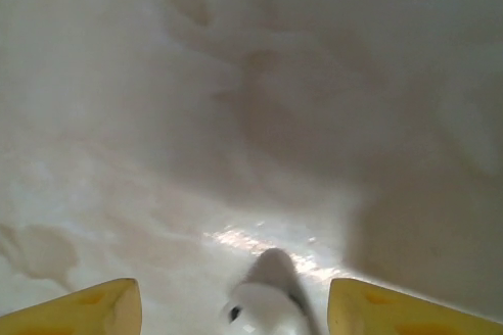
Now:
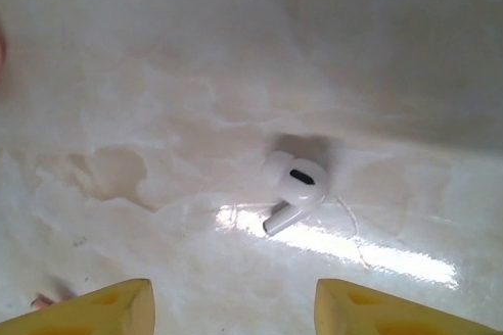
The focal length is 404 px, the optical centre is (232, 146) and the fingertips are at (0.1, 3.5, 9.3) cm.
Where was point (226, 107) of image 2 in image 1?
[167, 215]
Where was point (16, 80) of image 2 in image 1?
out of view
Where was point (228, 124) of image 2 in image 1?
[168, 233]
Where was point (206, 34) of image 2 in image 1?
[149, 132]
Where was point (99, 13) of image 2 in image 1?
[34, 84]
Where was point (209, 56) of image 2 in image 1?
[151, 157]
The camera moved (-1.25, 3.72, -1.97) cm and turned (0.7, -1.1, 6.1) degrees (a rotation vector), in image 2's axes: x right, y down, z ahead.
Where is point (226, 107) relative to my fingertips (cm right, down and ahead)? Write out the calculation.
In image 1: (167, 215)
Lens distortion: small
Corrected for the turn = (167, 215) rotated by (-0.7, 1.1, -6.1) degrees = (183, 226)
Parallax in y = 226 - 107 = 119 px
Pixels from centre = 226 - 146 = 80 px
Depth = (focal length * move down - pixels from centre * move ahead) / parallax = (404 * 3.72 - 80 * (-1.97)) / 119 = (1502.88 - (-157.6)) / 119 = 1660.48 / 119 = 14.0 cm
Right of the camera = (x - centre x) * depth / focal length = (226 - 232) * 14.0 / 404 = -0.2 cm
Down from the camera = (y - centre y) * depth / focal length = (107 - 146) * 14.0 / 404 = -1.4 cm
Offset = (right, down, depth) - fingertips = (-0.2, -1.4, 14.0) - (0.1, 3.5, 9.3) = (-0.3, -4.9, 4.7) cm
Is that point where the fingertips would close? no
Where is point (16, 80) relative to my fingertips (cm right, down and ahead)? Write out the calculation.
In image 1: out of view, so can't triangulate
Depth: about 17.2 cm
Right of the camera = (x - centre x) * depth / focal length = (16 - 232) * 17.2 / 404 = -9.2 cm
Down from the camera = (y - centre y) * depth / focal length = (80 - 146) * 17.2 / 404 = -2.8 cm
Offset = (right, down, depth) - fingertips = (-9.2, -2.8, 17.2) - (0.1, 3.5, 9.3) = (-9.3, -6.3, 7.9) cm
Is that point where the fingertips would close? no
